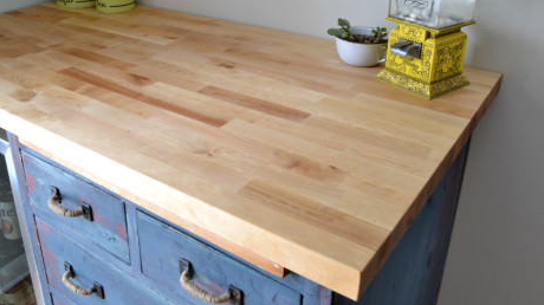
[INFO] the white ceramic bowl planter located at <360, 47> actual length (metres): 0.1
[INFO] the succulent plant located at <358, 38> length estimate (metres): 0.1
